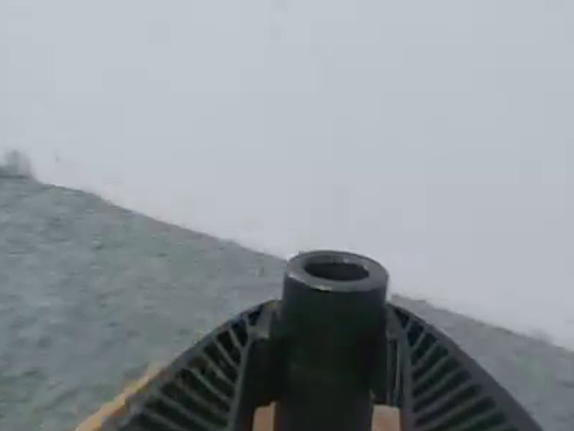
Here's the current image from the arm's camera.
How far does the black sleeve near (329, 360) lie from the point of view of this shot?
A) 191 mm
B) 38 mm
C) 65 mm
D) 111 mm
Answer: D)
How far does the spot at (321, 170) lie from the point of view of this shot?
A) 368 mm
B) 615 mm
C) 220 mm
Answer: A)
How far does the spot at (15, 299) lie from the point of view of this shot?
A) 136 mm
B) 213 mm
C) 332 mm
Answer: C)
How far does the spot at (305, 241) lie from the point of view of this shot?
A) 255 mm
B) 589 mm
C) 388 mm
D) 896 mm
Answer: C)
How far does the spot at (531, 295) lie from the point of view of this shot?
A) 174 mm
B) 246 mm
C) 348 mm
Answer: C)
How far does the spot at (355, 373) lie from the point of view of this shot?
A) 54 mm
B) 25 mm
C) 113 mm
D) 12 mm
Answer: C)
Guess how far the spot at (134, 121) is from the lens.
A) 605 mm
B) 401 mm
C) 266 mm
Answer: B)
